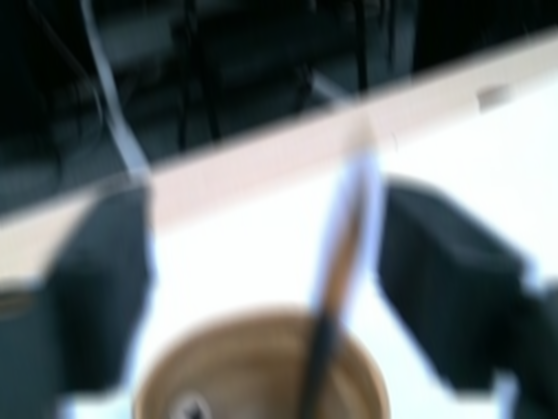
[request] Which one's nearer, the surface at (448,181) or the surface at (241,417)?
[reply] Going with the surface at (241,417).
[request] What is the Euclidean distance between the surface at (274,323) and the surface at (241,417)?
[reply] Approximately 5.0cm.
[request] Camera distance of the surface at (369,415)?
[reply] Somewhere near 15.0cm.
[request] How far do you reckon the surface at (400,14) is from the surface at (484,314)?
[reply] The distance is about 253.4cm.
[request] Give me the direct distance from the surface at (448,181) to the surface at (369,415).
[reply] ~22.8cm
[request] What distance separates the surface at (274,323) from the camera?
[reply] Somewhere near 17.0cm.
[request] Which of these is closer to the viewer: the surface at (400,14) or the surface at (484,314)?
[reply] The surface at (484,314) is nearer the lens.
